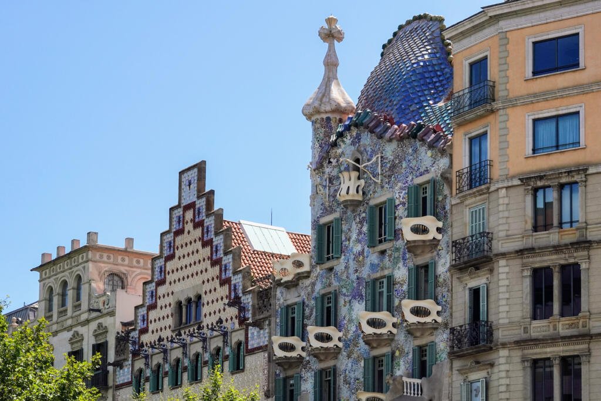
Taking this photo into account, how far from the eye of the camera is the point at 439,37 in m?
60.1

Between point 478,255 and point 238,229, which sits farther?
point 238,229

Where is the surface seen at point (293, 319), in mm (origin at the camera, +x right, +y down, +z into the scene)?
(-282, 4573, 62875)

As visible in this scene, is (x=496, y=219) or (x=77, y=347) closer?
(x=496, y=219)

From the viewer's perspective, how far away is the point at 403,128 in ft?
189

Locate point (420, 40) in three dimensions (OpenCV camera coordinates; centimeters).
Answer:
(443, -592, 6050)

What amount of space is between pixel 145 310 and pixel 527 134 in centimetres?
2545

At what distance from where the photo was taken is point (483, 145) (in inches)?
2109

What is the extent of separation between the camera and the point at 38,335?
66812 millimetres

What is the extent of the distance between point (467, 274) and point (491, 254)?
1534mm

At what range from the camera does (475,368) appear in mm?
51469

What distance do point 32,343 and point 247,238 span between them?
985 centimetres

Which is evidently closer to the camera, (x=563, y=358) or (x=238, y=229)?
(x=563, y=358)

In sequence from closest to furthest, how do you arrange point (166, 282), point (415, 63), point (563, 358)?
point (563, 358) → point (415, 63) → point (166, 282)

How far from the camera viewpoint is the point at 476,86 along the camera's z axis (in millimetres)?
54125

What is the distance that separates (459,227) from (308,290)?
983cm

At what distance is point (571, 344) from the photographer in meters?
49.1

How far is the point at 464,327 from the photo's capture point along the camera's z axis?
52031mm

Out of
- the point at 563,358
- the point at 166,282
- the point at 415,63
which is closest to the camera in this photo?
the point at 563,358

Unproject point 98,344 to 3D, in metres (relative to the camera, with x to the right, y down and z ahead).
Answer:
(-9.31, 6.62, 75.44)

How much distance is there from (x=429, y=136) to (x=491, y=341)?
8564 mm

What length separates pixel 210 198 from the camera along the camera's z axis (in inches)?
2729

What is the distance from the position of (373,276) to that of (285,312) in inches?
244
